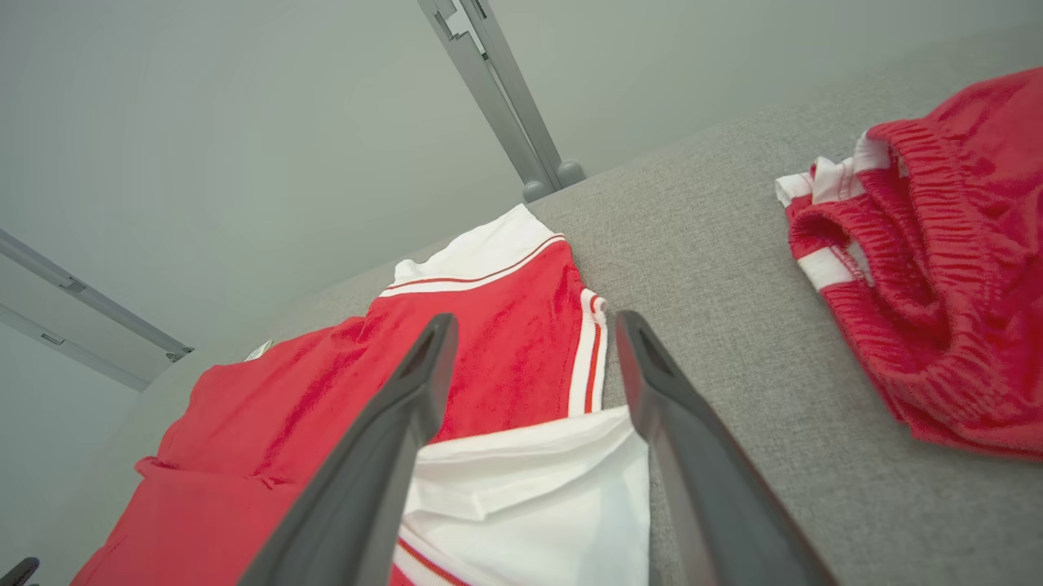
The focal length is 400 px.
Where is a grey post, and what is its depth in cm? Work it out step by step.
Pixel: (497, 89)
Endpoints: (476, 103), (523, 77)
Size in the image = √((523 − 476)² + (103 − 77)²) = 54 px
True size ≈ 6.8 cm
Distance = focal length × true size / size in the image = 400 × 6.8 / 54 = 50.4 cm
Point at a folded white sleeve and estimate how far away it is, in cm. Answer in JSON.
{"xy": [537, 480], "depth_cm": 16.0}
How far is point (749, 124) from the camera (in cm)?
27.6
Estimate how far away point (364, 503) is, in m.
0.06
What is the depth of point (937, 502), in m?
0.11
